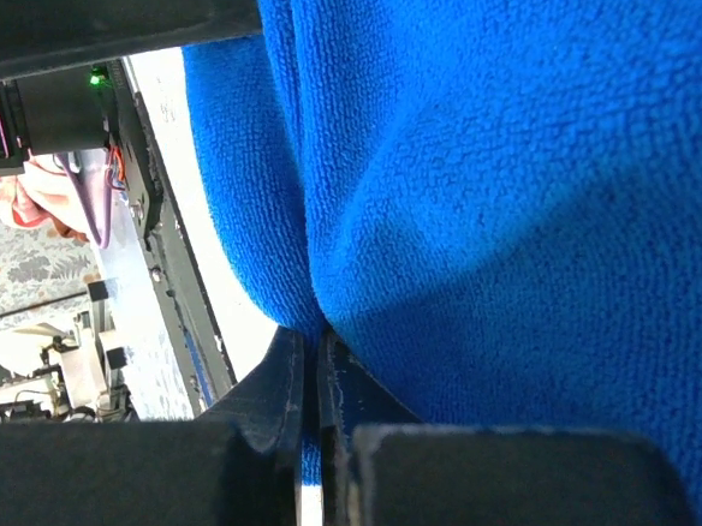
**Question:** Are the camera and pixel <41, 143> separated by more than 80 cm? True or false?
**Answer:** False.

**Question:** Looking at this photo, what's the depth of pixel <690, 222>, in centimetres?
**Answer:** 6.9

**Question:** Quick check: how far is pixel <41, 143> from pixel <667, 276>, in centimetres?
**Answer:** 37.8

